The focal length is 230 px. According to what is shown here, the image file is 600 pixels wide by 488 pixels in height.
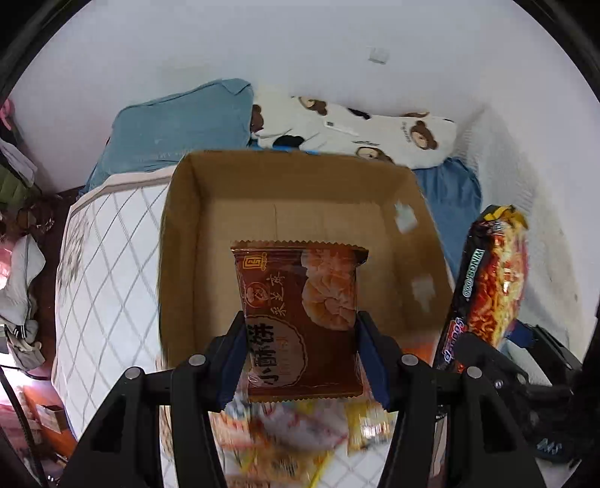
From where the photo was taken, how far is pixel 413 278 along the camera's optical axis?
31.7cm

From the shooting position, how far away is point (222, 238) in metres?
0.309

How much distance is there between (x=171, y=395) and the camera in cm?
5.3

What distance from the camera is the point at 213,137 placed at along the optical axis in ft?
2.514

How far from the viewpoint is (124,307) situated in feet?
0.825

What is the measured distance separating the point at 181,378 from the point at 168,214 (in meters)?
0.195

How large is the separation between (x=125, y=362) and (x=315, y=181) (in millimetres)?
385

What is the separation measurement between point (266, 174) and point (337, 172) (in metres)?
0.101

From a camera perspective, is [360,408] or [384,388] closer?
[384,388]

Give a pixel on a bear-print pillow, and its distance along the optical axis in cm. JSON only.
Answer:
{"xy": [360, 127], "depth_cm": 87.0}

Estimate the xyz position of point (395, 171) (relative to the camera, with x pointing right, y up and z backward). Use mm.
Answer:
(147, 126, -323)

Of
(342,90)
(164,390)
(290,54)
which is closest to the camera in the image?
(164,390)

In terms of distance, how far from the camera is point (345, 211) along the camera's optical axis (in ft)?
1.220

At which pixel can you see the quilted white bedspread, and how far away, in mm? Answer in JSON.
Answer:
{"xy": [108, 248], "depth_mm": 273}

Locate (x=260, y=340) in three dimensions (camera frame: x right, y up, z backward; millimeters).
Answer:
(-19, -41, -102)

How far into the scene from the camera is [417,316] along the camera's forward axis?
0.301 metres

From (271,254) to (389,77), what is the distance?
3.484 feet

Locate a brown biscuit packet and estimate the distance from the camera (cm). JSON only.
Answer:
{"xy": [296, 318], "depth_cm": 10.4}

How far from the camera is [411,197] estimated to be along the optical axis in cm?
31.6

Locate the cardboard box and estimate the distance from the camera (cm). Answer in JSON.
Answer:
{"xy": [180, 240], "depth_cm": 23.9}

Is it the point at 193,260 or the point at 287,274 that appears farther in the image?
the point at 193,260
